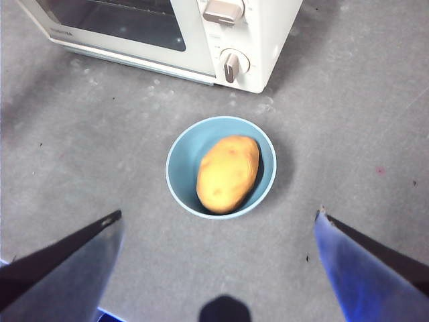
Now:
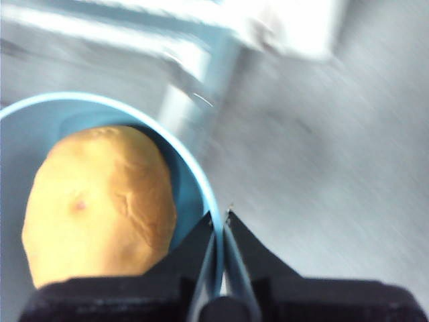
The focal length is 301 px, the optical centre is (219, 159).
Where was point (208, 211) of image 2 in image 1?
moved
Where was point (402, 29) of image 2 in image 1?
[307, 85]
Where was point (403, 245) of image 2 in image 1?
[303, 200]
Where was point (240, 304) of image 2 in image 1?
on the gripper
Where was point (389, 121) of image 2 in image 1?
[297, 131]
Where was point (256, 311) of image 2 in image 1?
on the gripper
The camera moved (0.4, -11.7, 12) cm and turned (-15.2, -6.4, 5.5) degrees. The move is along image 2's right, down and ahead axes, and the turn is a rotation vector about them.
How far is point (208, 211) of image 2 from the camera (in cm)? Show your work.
In image 1: it moved, so can't triangulate
Depth by eye ~ 12.7 cm
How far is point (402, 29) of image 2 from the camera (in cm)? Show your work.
In image 1: (307, 85)
Lens distortion: small
Without the rotation = (307, 85) rotated by (15.2, 6.4, -5.5) degrees = (345, -25)
Shift in x = 345 - 402 = -57 px
Pixels from centre = 345 - 219 = 126 px
Depth = (focal length * move right - pixels from centre * move ahead) / shift = (301 * 0.4 - 126 * 12) / (-57) = (120.4 - 1512) / (-57) = -1391.6 / (-57) = 24.4 cm
